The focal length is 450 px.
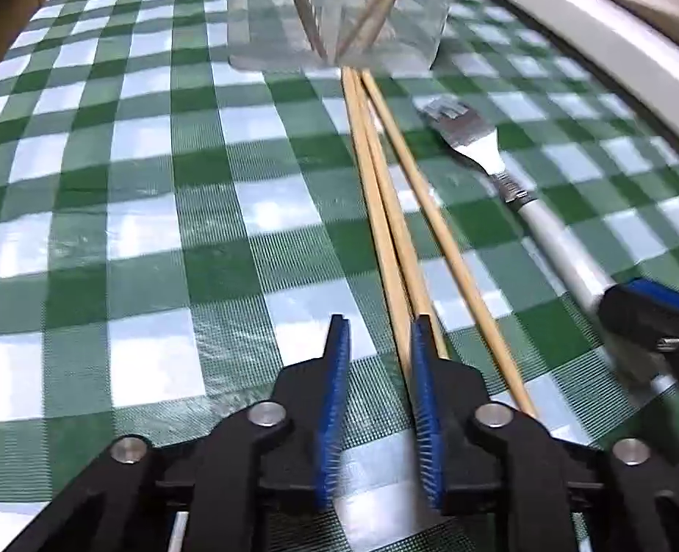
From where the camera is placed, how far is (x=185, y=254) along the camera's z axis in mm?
166

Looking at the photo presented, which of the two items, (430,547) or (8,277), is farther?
(8,277)

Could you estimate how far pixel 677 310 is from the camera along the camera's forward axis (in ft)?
0.404

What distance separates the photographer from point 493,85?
0.923 feet

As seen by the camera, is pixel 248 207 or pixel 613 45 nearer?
pixel 248 207

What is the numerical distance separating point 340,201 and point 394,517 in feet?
0.418

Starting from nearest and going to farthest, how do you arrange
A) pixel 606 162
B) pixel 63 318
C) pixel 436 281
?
pixel 63 318
pixel 436 281
pixel 606 162

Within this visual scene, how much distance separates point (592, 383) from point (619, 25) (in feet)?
1.064

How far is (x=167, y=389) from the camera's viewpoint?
0.133 meters

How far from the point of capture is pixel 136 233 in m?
0.168

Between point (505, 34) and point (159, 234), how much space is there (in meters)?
0.357

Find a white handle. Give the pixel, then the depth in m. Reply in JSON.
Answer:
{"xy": [529, 207], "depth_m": 0.197}

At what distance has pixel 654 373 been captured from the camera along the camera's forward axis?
0.142 meters

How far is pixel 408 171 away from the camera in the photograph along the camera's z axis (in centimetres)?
20.7

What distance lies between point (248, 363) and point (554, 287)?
0.126 m

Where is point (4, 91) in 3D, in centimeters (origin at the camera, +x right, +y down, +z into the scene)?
(-22.7, -11.0, 22.0)

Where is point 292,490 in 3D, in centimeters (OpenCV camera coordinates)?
(-0.8, 3.6, 7.0)

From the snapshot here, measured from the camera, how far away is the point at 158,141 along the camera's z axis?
20.3cm
